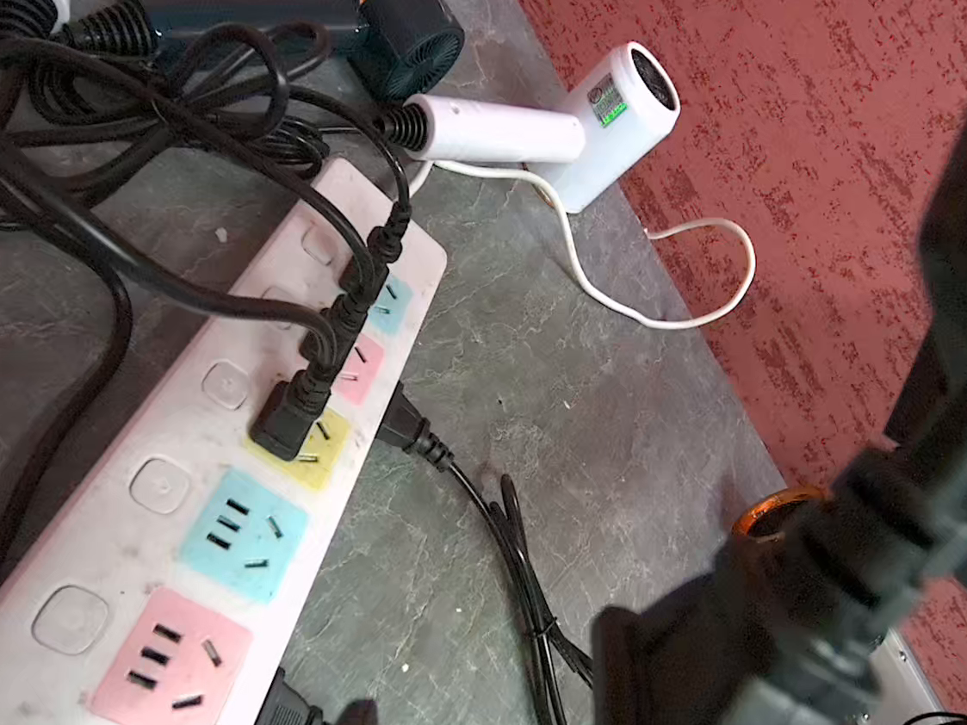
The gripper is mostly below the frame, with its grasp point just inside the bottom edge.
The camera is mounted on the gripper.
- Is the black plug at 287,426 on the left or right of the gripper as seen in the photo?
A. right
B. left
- B. left
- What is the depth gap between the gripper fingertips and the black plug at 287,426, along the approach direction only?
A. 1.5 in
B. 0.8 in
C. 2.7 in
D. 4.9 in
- D. 4.9 in
